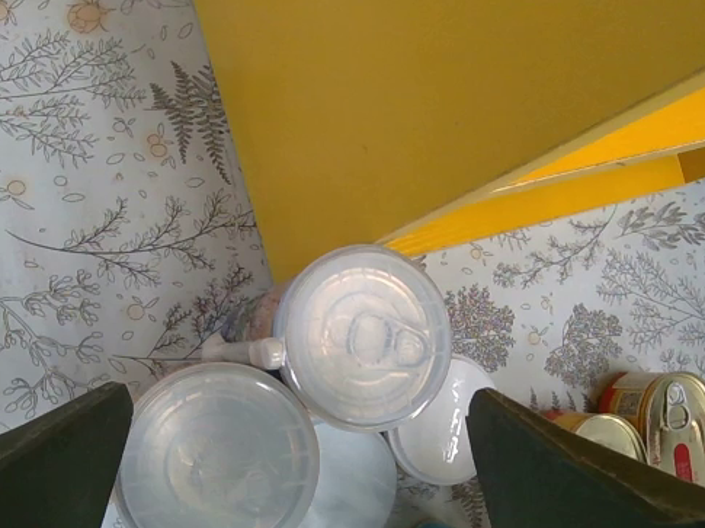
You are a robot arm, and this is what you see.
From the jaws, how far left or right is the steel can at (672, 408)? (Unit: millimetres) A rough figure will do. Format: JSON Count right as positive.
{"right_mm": 237}

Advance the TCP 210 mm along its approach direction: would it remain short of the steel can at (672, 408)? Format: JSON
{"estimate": false}

